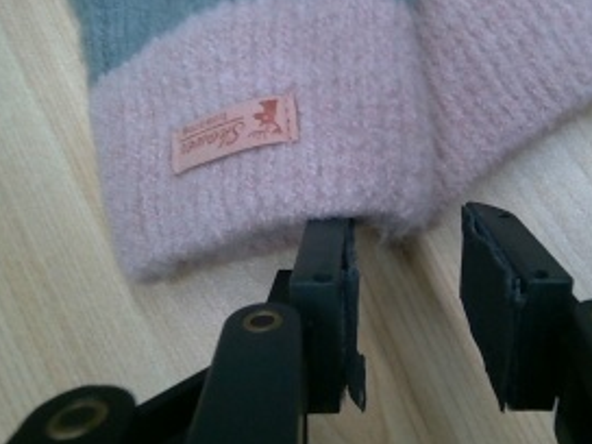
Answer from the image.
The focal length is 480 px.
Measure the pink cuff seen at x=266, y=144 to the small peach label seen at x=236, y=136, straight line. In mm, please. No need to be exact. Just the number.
8

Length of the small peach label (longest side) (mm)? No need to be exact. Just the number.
32

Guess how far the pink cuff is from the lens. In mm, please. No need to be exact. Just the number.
110

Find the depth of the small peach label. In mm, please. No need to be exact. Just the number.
112

